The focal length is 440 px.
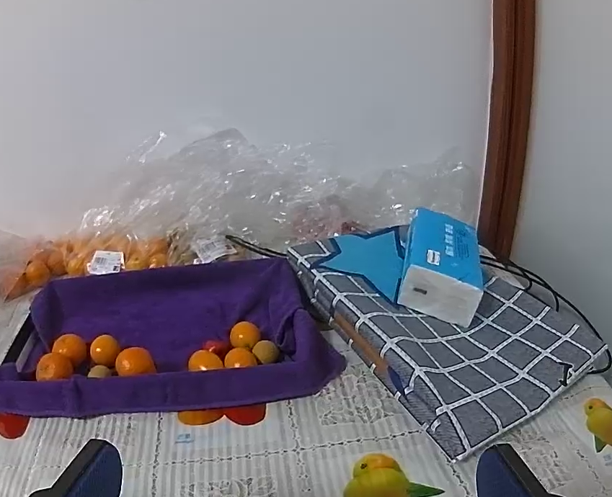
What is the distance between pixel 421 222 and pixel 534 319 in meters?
0.18

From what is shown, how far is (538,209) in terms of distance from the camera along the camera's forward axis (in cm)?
67.4

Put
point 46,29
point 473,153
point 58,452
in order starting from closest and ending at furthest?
point 58,452 → point 46,29 → point 473,153

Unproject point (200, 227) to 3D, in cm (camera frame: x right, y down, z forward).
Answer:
(-15.2, -3.2, 63.0)

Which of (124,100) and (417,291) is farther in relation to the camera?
(124,100)

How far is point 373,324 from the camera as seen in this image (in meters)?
0.42

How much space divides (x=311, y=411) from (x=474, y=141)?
0.57 meters

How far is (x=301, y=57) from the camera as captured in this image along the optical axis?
2.103 feet

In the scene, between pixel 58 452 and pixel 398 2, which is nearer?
pixel 58 452

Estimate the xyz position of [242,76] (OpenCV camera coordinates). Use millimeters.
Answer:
(-94, -265, 639)

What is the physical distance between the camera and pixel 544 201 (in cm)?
65.7

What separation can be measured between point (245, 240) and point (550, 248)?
0.49m

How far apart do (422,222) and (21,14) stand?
0.68 m

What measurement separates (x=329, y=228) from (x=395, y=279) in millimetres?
151

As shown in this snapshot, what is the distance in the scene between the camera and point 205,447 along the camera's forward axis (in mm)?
346

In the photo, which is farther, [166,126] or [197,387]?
[166,126]

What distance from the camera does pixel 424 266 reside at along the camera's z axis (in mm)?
458

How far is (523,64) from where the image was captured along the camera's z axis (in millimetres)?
626

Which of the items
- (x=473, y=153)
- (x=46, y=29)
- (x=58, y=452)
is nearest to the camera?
(x=58, y=452)

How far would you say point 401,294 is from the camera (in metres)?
0.48

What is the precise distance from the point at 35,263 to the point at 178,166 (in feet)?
0.88

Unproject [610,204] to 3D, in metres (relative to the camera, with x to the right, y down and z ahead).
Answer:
(0.418, -0.078, 0.510)

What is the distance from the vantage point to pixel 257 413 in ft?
1.25
